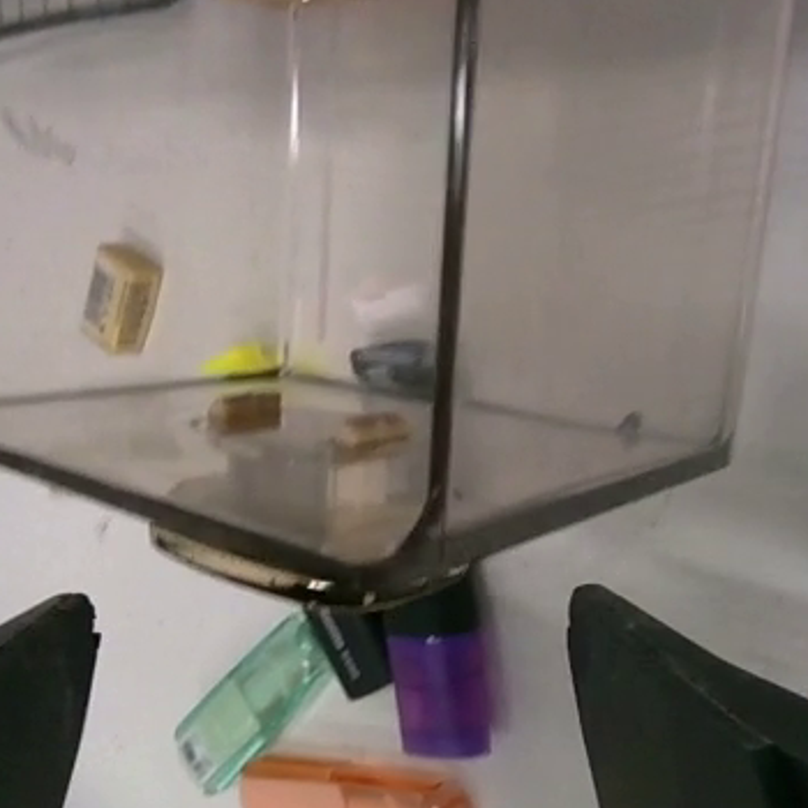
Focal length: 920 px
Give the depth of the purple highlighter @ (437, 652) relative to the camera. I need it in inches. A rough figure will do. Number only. 9
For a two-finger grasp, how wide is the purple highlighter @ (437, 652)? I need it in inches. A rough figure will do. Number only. 1
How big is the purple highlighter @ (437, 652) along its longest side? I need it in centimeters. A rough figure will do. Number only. 4
